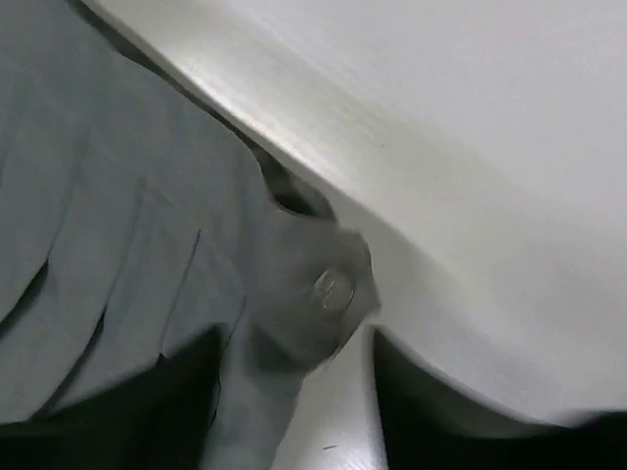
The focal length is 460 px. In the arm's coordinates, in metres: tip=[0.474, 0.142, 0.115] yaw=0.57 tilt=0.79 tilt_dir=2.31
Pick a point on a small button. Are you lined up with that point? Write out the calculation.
Small button: pixel (332, 289)
Spot straight below the gripper: (328, 299)
Error right in the image ≈ 0.002 m
Error up in the image ≈ 0.005 m
Image right, in the arm's axes = (cos(yaw), sin(yaw)) = (cos(0.57), sin(0.57)) = (0.842, 0.540)
Image up, in the arm's axes = (-sin(yaw), cos(yaw)) = (-0.540, 0.842)
Move = error right * image right + error up * image up = 0.002 * (0.842, 0.540) + 0.005 * (-0.540, 0.842) = (-0.001, 0.005) m
New position = tip + move = (0.474, 0.142) + (-0.001, 0.005) = (0.473, 0.147) m
Length of the move = sqrt((-0.001)^2 + 0.005^2) = 0.005 m
Lined up (within 0.02 m)? 0.005 < 0.02, so yes
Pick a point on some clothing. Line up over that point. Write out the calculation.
Clothing: pixel (108, 225)
Spot straight below the gripper: (328, 299)
Error right in the image ≈ -0.127 m
Error up in the image ≈ 0.036 m
Image right, in the arm's axes = (cos(yaw), sin(yaw)) = (cos(0.57), sin(0.57)) = (0.842, 0.540)
Image up, in the arm's axes = (-sin(yaw), cos(yaw)) = (-0.540, 0.842)
Move = error right * image right + error up * image up = -0.127 * (0.842, 0.540) + 0.036 * (-0.540, 0.842) = (-0.126, -0.038) m
New position = tip + move = (0.474, 0.142) + (-0.126, -0.038) = (0.348, 0.104) m
Length of the move = sqrt((-0.126)^2 + (-0.038)^2) = 0.132 m
Lined up before the move (within 0.02 m)? 0.132 >= 0.02, so no
